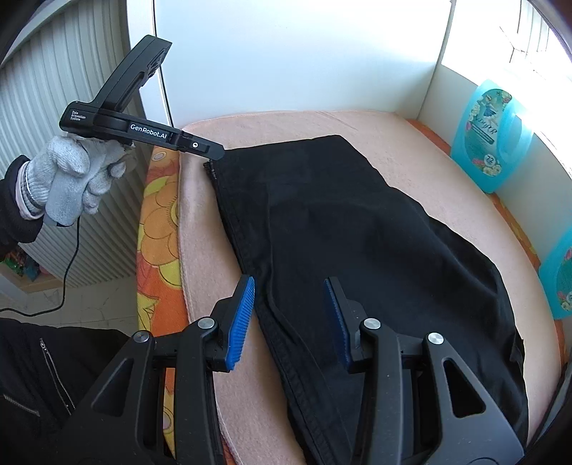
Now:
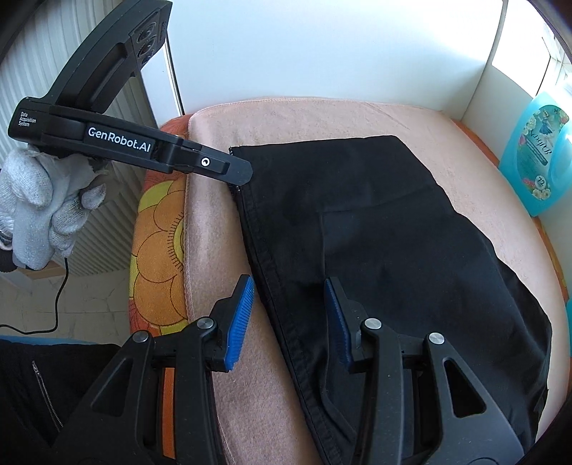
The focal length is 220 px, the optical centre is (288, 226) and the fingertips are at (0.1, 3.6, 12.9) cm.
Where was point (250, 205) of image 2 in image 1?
[223, 188]
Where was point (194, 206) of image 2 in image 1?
[185, 192]
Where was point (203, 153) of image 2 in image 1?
[193, 140]
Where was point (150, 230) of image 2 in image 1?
[154, 207]
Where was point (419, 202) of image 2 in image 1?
[353, 182]
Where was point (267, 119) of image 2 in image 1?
[237, 130]
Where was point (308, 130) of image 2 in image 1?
[268, 136]
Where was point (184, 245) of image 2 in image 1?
[179, 218]
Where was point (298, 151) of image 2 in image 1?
[258, 151]
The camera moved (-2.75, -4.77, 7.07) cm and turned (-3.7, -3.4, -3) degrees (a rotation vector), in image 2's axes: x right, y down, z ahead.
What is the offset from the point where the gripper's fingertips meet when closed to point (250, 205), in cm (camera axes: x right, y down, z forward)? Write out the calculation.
Match in image 1: (223, 188)
Lens distortion: too large to triangulate
Depth ≈ 16.5 cm
Right of the camera = (x − centre x) × depth ÷ focal length = (250 − 288) × 16.5 ÷ 220 = -2.9 cm
Down from the camera = (y − centre y) × depth ÷ focal length = (205 − 226) × 16.5 ÷ 220 = -1.6 cm
Offset = (right, down, depth) − fingertips = (-2.9, -1.6, 16.5) − (0.1, 3.6, 12.9) = (-3.0, -5.2, 3.6) cm
Between the fingers? no
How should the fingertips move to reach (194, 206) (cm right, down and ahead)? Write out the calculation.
Match in image 1: (185, 192)
Lens distortion: too large to triangulate
Depth ≈ 16.8 cm
Right of the camera ≈ -7.7 cm
Down from the camera ≈ -1.6 cm
Offset = (right, down, depth) − fingertips = (-7.7, -1.6, 16.8) − (0.1, 3.6, 12.9) = (-7.8, -5.2, 3.9) cm
Between the fingers? no
